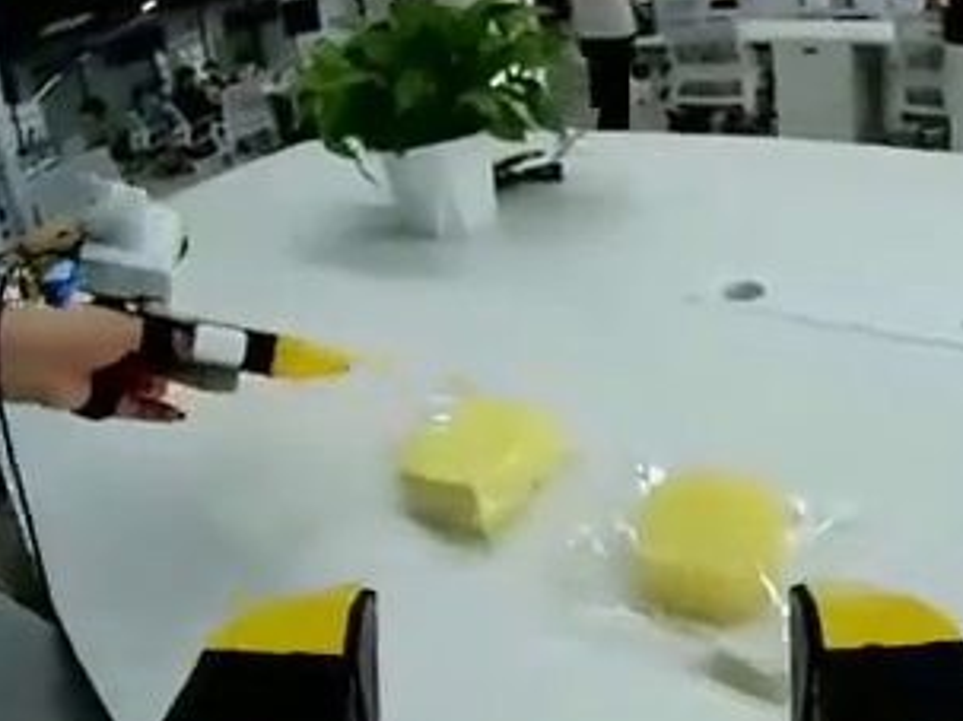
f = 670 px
**Compared with the yellow silicone block @ (475, 462), does the potted plant have more room between it and the photo's top edge?
A. yes
B. no**
B

**If a sensor reports each object's distance from the lens in meters, which reading would be higher, the yellow silicone block @ (475, 462) or the potted plant?
A. the potted plant
B. the yellow silicone block**
A

